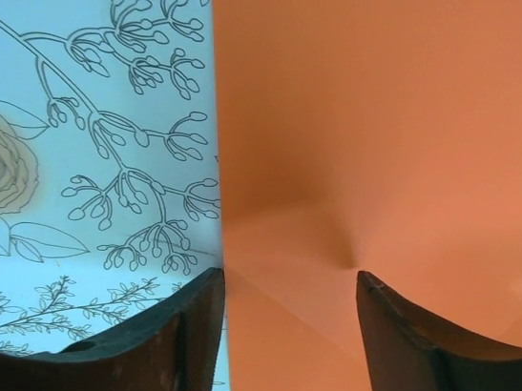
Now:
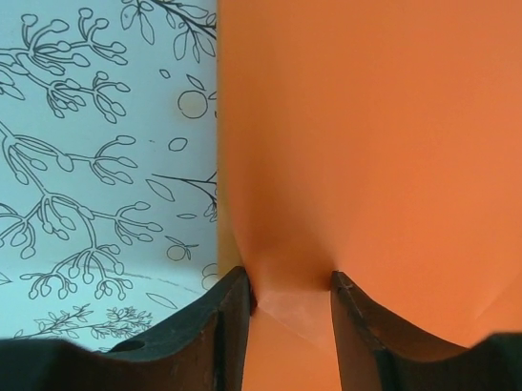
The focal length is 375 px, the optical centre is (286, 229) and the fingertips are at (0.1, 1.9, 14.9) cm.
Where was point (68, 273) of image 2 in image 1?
[139, 246]
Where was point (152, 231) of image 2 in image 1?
[217, 208]
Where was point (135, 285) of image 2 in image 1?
[200, 261]
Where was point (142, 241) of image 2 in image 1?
[208, 218]
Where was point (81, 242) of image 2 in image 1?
[152, 216]
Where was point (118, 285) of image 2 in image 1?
[184, 260]
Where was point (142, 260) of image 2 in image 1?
[207, 237]
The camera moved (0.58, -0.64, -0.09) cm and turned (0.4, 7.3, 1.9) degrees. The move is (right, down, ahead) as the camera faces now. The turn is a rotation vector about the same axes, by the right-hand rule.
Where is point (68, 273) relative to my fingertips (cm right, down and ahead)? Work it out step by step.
In image 1: (139, 246)
Lens distortion: small
Corrected for the turn = (139, 246) rotated by (-0.4, -7.3, -1.9) degrees = (81, 256)
Disparity in y = 256 - 273 = -17 px
Pixels from centre = 256 - 229 = 27 px
Depth = (focal length * move down - pixels from centre * move ahead) / disparity = (375 * (-0.64) - 27 * (-0.09)) / (-17) = (-240 - (-2.43)) / (-17) = -237.57 / (-17) = 14.0 cm
Right of the camera = (x - centre x) * depth / focal length = (68 - 286) * 14.0 / 375 = -8.1 cm
Down from the camera = (y - centre y) * depth / focal length = (273 - 229) * 14.0 / 375 = 1.6 cm
From the fingertips = (right, down, depth) - fingertips = (-8.1, 1.6, 14.0) - (0.1, 1.9, 14.9) = (-8.2, -0.3, -0.9) cm
Between the fingers? no
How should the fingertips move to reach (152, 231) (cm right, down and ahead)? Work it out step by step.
In image 1: (217, 208)
Lens distortion: small
Corrected for the turn = (217, 208) rotated by (-0.4, -7.3, -1.9) degrees = (166, 213)
Disparity in y = 213 - 231 = -18 px
Pixels from centre = 213 - 229 = -16 px
Depth = (focal length * move down - pixels from centre * move ahead) / disparity = (375 * (-0.64) - (-16) * (-0.09)) / (-18) = (-240 - 1.44) / (-18) = -241.44 / (-18) = 13.4 cm
Right of the camera = (x - centre x) * depth / focal length = (152 - 286) * 13.4 / 375 = -4.8 cm
Down from the camera = (y - centre y) * depth / focal length = (231 - 229) * 13.4 / 375 = 0.1 cm
From the fingertips = (right, down, depth) - fingertips = (-4.8, 0.1, 13.4) - (0.1, 1.9, 14.9) = (-4.9, -1.8, -1.5) cm
Between the fingers? no
